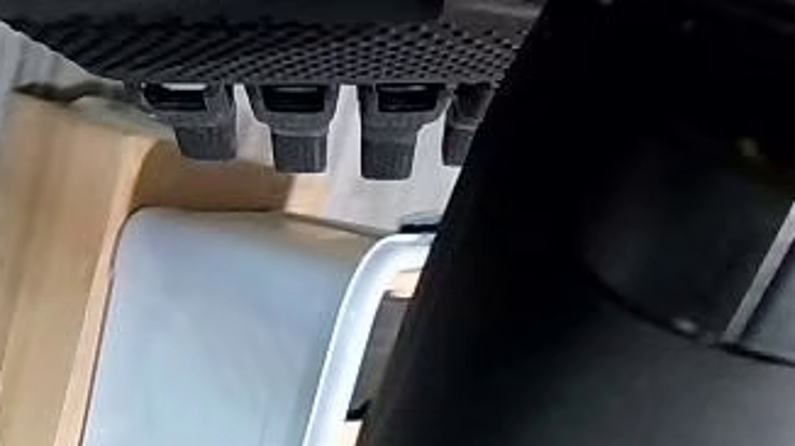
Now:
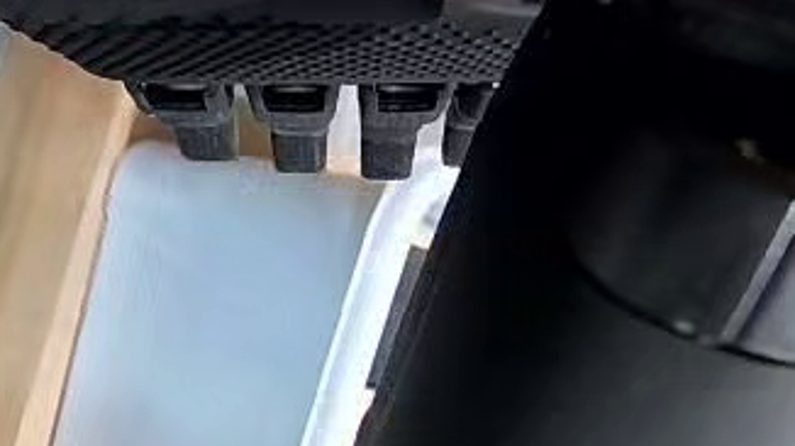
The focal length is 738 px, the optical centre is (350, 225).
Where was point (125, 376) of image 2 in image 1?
[139, 415]
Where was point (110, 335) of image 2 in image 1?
[124, 379]
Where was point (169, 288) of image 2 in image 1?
[174, 342]
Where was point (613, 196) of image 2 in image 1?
on the gripper
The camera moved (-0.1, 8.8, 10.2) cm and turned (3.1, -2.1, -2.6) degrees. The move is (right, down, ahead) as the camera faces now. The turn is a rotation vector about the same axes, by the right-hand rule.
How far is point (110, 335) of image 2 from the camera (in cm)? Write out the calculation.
Same point in image 1: (124, 379)
Lens distortion: small
Without the rotation = (124, 379) rotated by (-3.1, 2.1, 2.6) degrees = (143, 409)
Shift in y = 409 - 335 = 74 px
Pixels from centre = 409 - 225 = 184 px
Depth = (focal length * move down - pixels from centre * move ahead) / shift = (738 * 8.8 - 184 * 10.2) / 74 = (6494.4 - 1876.8) / 74 = 4617.6 / 74 = 62.4 cm
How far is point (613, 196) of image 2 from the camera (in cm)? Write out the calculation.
Same point in image 1: it moves with the camera, so can't triangulate
Estimated depth ≈ 5.0 cm
